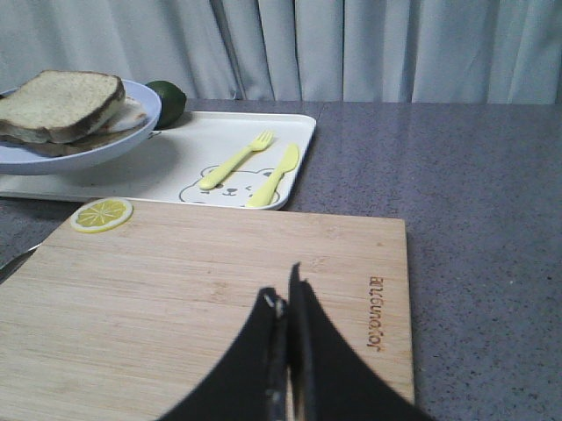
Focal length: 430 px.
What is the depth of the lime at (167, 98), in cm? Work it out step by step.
Actual span: about 6.1 cm
Edge pixels: (164, 81), (173, 122)
Apparent span = sqrt((173 - 164)^2 + (122 - 81)^2) = 42 px
Distance = focal length * actual span / apparent span = 430 * 6.1 / 42 = 62.5 cm
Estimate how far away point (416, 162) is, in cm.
52.9
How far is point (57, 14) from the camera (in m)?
0.767
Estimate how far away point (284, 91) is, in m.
0.747
